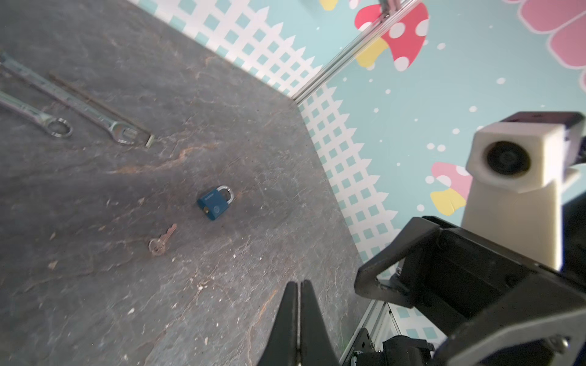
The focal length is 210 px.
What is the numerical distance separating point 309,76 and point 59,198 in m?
0.771

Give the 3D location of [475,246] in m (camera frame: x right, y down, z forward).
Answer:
(0.119, 0.044, 0.136)

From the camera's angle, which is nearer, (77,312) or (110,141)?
(77,312)

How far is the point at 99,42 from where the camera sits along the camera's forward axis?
0.299m

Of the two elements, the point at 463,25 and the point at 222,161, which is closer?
the point at 222,161

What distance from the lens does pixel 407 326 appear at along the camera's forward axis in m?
0.640

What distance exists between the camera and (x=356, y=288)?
126 millimetres

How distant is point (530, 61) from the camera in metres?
0.496

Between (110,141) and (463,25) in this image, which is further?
(463,25)

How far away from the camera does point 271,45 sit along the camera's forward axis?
62.6 centimetres

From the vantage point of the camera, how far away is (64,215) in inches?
7.76

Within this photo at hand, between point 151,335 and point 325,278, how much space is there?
34.9 cm

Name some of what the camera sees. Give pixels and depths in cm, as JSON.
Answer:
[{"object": "blue padlock", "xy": [215, 203], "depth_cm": 31.7}, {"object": "loose coppery key", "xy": [162, 242], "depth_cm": 24.9}]

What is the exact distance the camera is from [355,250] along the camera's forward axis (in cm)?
66.1

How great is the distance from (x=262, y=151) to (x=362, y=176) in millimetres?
392

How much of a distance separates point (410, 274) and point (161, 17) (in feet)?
2.081

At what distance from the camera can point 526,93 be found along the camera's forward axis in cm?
50.0

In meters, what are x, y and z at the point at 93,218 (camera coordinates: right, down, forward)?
(-0.212, 0.041, 0.212)
